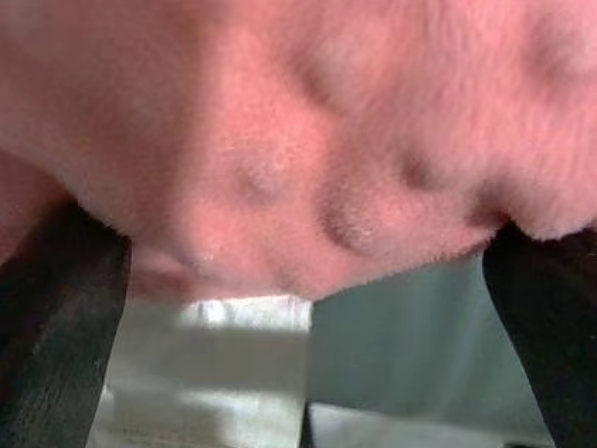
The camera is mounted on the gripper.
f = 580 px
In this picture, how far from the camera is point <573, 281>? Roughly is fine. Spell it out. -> Seventy-eight millimetres
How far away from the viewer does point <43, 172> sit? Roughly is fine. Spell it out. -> Eighty-one millimetres
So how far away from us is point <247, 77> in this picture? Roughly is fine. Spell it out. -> Sixty-four millimetres
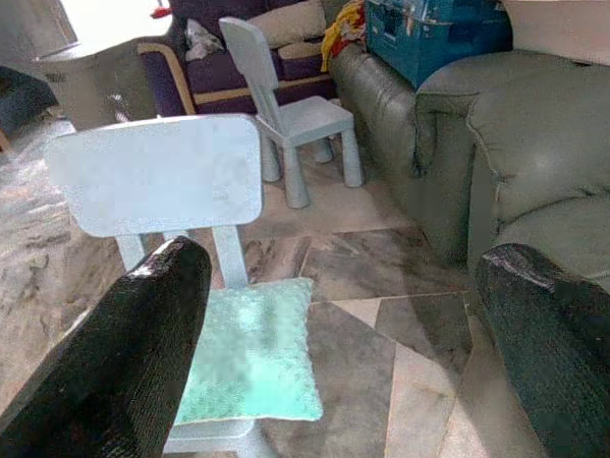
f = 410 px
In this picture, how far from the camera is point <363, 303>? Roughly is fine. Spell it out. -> One thousand one hundred eighteen millimetres
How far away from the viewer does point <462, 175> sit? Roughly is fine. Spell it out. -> Eight hundred seventy-two millimetres
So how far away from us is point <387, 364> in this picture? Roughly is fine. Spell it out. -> Nine hundred sixty-one millimetres
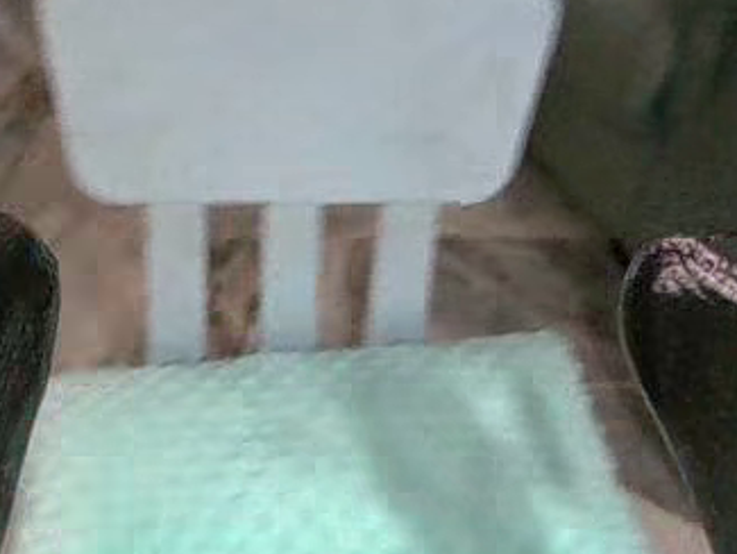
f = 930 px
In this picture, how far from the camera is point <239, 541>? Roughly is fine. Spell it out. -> Five hundred sixty millimetres
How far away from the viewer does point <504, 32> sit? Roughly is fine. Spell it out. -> Six hundred fifty-six millimetres
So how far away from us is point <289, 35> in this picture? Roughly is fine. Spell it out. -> Six hundred thirty-three millimetres
